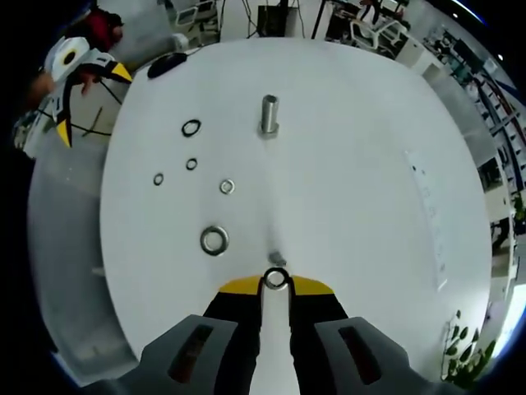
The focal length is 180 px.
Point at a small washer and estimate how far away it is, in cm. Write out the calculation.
Pixel: (214, 230)
Edge pixels: (214, 225), (214, 256)
Apparent size = 256 - 225 = 31 px
True size: about 3.7 cm
Depth = focal length * true size / apparent size = 180 * 3.7 / 31 = 21.5 cm
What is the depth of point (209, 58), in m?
0.29
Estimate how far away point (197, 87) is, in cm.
26.3
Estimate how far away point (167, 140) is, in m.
0.23
